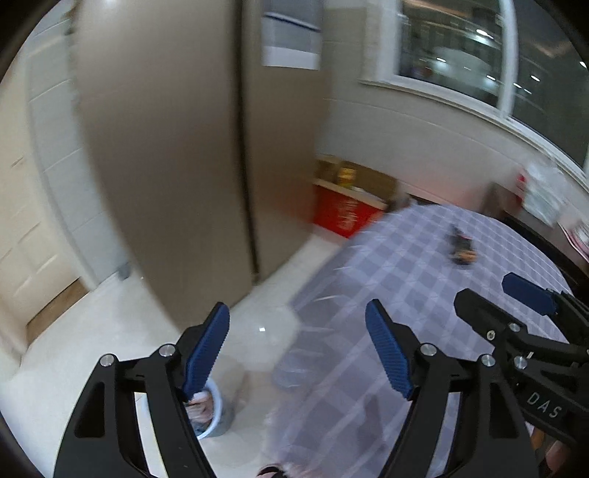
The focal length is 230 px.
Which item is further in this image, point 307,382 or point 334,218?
point 334,218

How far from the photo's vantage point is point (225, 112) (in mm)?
533

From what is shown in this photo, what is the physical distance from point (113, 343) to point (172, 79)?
3.694 feet

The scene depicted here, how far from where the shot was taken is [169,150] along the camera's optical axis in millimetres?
465

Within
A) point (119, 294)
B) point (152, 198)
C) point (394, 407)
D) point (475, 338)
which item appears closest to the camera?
point (394, 407)

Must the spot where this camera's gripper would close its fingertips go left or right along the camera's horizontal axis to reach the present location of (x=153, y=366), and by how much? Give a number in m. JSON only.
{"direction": "left", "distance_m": 0.051}

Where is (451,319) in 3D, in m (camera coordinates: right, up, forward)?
(0.164, -0.079, 0.190)

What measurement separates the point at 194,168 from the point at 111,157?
240 mm

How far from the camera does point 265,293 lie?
106.3cm

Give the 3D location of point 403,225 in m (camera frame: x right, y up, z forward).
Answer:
(0.159, 0.029, 0.309)

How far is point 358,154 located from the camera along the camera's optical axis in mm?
1260

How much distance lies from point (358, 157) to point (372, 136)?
16.9cm

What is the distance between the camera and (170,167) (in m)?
0.49

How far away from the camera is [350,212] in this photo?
1.25 metres

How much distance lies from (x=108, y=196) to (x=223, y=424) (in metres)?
0.73

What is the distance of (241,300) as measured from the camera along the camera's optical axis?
3.372 feet

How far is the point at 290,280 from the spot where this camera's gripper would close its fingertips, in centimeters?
101.4

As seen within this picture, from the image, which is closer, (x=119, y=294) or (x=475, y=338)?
(x=475, y=338)

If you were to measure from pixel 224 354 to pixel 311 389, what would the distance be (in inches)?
31.27

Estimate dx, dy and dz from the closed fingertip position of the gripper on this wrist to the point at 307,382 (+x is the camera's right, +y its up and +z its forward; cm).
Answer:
(1.1, -8.5, 4.1)

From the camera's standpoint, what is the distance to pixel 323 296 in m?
0.23

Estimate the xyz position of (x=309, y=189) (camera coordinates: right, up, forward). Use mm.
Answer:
(68, 281, 1110)

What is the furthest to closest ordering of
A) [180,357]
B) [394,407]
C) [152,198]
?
[152,198] → [394,407] → [180,357]

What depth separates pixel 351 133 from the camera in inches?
47.55

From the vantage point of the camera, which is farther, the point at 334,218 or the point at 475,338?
the point at 334,218

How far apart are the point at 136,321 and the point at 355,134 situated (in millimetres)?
1579

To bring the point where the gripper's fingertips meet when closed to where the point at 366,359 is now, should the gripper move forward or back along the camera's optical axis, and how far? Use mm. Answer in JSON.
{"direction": "forward", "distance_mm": 35}
